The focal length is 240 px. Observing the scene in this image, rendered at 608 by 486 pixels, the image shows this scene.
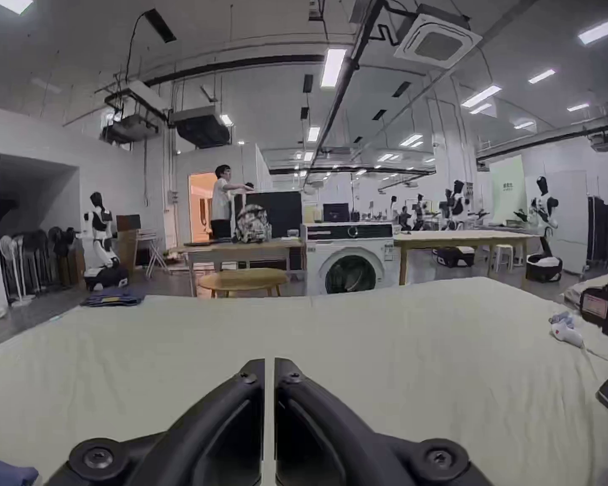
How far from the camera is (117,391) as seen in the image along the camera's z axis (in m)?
0.305

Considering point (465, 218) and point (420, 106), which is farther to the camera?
point (420, 106)

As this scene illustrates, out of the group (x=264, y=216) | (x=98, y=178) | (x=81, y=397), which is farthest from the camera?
(x=98, y=178)

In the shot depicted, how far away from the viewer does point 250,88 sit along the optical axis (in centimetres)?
646.1

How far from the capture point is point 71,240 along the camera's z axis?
9.141ft

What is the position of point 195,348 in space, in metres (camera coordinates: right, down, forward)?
(-0.274, 0.273, 0.530)

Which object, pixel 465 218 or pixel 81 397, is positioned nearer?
pixel 81 397

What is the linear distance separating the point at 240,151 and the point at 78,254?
4.824 metres

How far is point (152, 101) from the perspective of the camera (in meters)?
3.386

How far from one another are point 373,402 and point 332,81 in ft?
15.737

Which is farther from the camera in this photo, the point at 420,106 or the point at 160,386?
the point at 420,106

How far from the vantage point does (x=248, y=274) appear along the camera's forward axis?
195.7cm

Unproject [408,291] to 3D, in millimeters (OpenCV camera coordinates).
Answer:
(467, 207, 995)

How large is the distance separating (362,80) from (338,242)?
287.90 inches

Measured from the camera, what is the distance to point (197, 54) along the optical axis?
399.3 centimetres

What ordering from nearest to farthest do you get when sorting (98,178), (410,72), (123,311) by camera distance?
1. (123,311)
2. (98,178)
3. (410,72)

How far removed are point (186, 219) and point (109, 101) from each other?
377.8 cm

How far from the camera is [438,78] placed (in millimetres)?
4471

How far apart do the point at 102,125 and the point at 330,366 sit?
6920 mm

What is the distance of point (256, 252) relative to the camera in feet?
5.193

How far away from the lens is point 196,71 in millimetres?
3253

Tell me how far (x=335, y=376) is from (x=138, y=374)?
0.428 m

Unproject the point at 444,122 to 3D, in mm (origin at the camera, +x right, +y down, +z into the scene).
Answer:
(4212, -3485, 5741)
